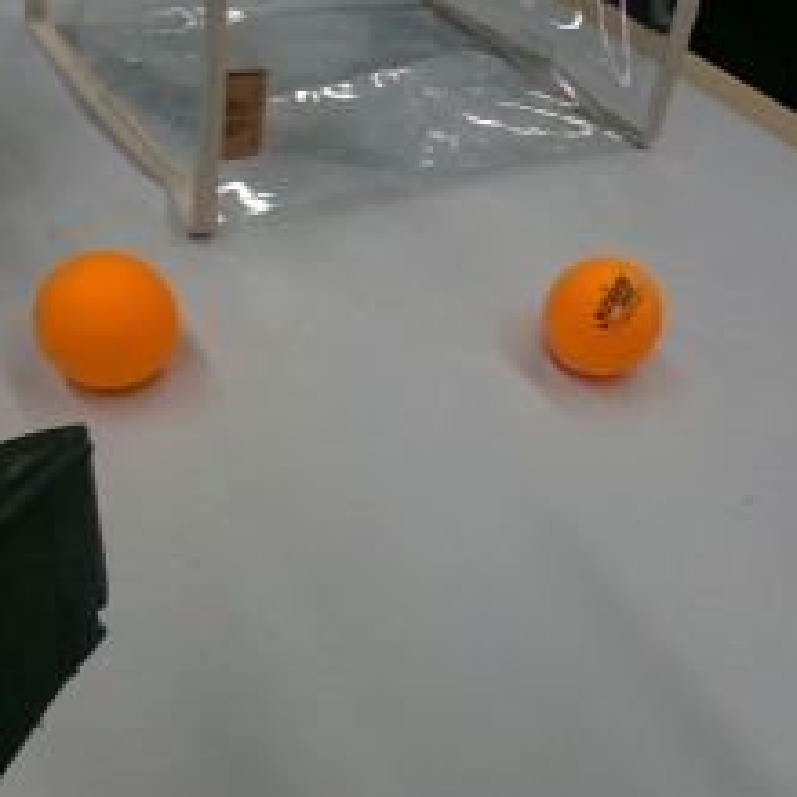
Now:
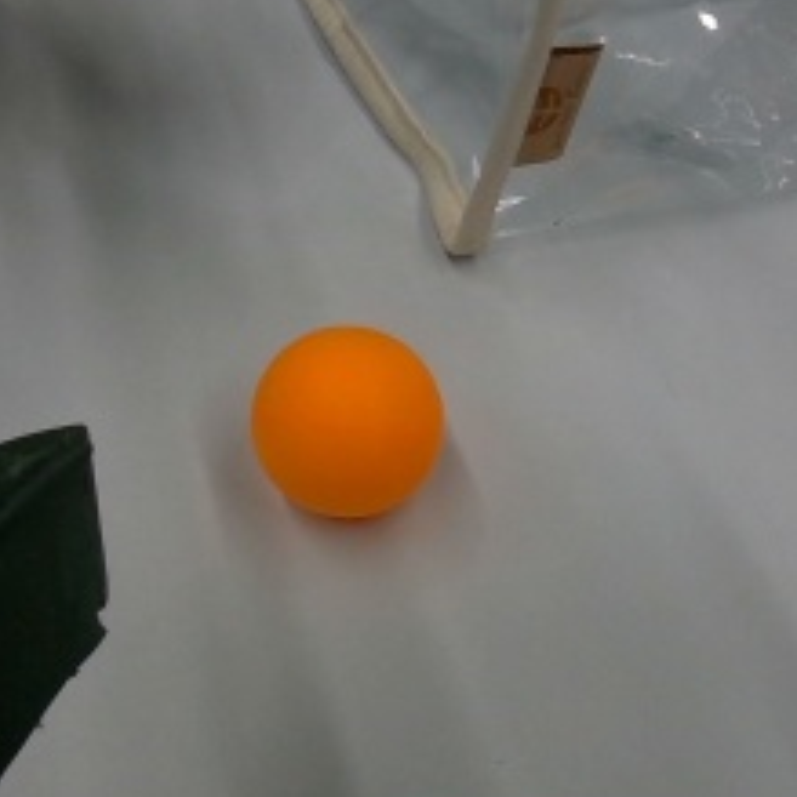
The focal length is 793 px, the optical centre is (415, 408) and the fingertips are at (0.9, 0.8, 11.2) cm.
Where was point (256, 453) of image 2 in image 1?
[39, 347]
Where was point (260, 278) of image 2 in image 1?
[43, 262]
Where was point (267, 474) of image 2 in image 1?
[49, 361]
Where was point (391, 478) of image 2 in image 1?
[143, 355]
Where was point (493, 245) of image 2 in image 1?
[223, 225]
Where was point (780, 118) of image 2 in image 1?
[442, 135]
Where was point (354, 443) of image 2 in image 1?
[108, 323]
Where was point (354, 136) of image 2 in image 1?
[114, 168]
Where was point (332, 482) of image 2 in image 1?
[98, 359]
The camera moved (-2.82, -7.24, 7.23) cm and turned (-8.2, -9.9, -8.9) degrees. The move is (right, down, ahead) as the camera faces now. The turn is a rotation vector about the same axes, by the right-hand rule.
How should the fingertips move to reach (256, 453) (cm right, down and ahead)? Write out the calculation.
Same point in image 1: (39, 347)
Lens distortion: small
Without the rotation = (39, 347) rotated by (8.2, 9.9, 8.9) degrees = (210, 193)
Disparity in y = 193 - 453 = -260 px
Pixels from centre = 193 - 408 = -215 px
Depth = (focal length * move down - pixels from centre * move ahead) / disparity = (793 * (-7.24) - (-215) * 7.23) / (-260) = (-5741.32 - (-1554.45)) / (-260) = -4186.87 / (-260) = 16.1 cm
Right of the camera = (x - centre x) * depth / focal length = (256 - 415) * 16.1 / 793 = -3.2 cm
Down from the camera = (y - centre y) * depth / focal length = (453 - 408) * 16.1 / 793 = 0.9 cm
From the fingertips = (right, down, depth) - fingertips = (-3.2, 0.9, 16.1) - (0.9, 0.8, 11.2) = (-4.1, 0.1, 4.9) cm
Would closing now pinch that exact spot? no
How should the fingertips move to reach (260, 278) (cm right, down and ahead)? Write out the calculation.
Same point in image 1: (43, 262)
Lens distortion: small
Without the rotation = (43, 262) rotated by (8.2, 9.9, 8.9) degrees = (222, 108)
Disparity in y = 108 - 278 = -170 px
Pixels from centre = 108 - 408 = -300 px
Depth = (focal length * move down - pixels from centre * move ahead) / disparity = (793 * (-7.24) - (-300) * 7.23) / (-170) = (-5741.32 - (-2169)) / (-170) = -3572.32 / (-170) = 21.0 cm
Right of the camera = (x - centre x) * depth / focal length = (260 - 415) * 21.0 / 793 = -4.1 cm
Down from the camera = (y - centre y) * depth / focal length = (278 - 408) * 21.0 / 793 = -3.4 cm
From the fingertips = (right, down, depth) - fingertips = (-4.1, -3.4, 21.0) - (0.9, 0.8, 11.2) = (-5.0, -4.2, 9.8) cm
Would closing now pinch that exact spot? no
